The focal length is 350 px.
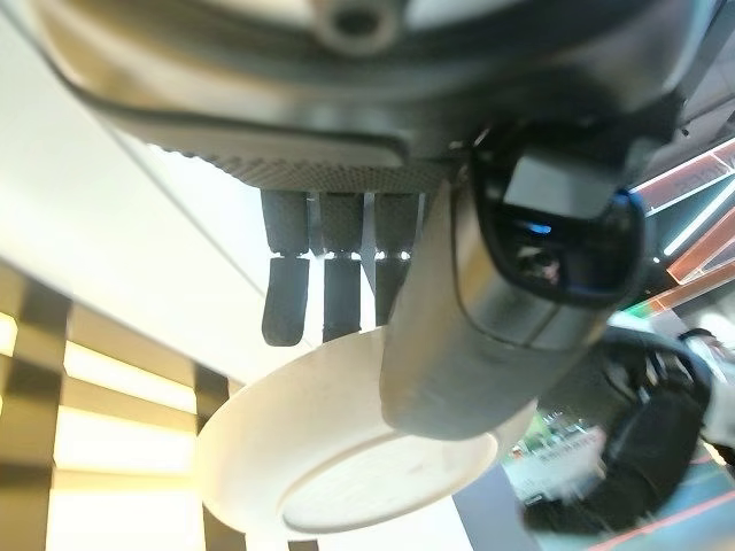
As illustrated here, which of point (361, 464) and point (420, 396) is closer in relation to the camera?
point (420, 396)

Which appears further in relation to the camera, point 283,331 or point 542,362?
point 283,331

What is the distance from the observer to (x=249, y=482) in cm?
14.3

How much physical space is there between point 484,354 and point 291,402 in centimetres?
8.6

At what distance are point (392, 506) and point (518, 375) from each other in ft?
0.575

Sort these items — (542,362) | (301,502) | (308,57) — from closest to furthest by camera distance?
(308,57)
(542,362)
(301,502)

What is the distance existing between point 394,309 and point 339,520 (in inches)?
7.22

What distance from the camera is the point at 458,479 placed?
199 millimetres

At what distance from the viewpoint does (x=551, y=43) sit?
4.3 centimetres

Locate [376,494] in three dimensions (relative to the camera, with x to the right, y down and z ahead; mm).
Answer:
(-4, 111, 192)

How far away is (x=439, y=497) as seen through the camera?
22.0cm

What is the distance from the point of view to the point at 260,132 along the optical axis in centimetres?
5.6

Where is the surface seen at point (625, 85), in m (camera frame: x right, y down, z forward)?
(0.033, -0.028, 0.048)

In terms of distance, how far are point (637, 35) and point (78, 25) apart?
0.230 ft

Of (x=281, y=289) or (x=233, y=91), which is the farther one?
(x=281, y=289)

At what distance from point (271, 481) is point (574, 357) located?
13.0 cm

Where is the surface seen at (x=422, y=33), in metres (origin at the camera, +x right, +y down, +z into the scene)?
(0.005, -0.032, 0.044)

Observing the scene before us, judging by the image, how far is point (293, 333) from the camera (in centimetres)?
14.2

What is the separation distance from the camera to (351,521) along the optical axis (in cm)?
21.6

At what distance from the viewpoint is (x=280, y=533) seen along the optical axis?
177 millimetres

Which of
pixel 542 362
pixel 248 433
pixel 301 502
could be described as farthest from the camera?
pixel 301 502

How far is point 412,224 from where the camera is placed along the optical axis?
12.3 centimetres

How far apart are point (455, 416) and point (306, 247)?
0.288ft
